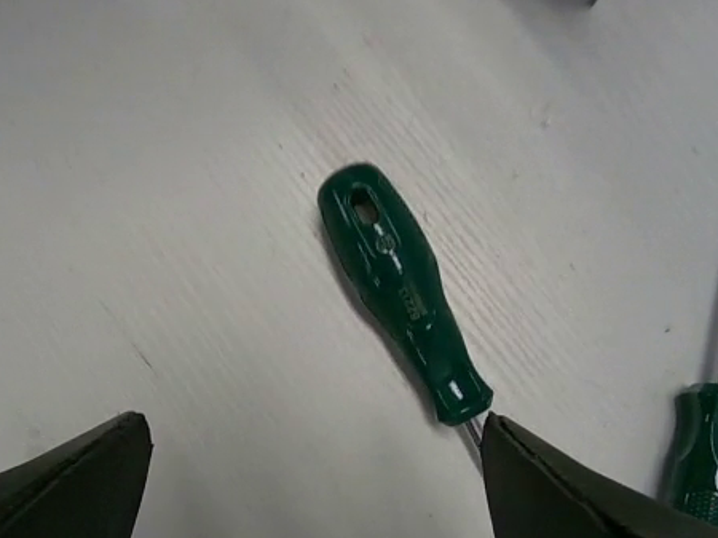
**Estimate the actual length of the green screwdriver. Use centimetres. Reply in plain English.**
The actual length of the green screwdriver is close to 9.7 cm.

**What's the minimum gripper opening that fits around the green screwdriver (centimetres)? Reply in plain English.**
Side to side, the width of the green screwdriver is about 2.6 cm.

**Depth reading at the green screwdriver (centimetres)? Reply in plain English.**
In camera coordinates, the green screwdriver has a depth of 21.3 cm.

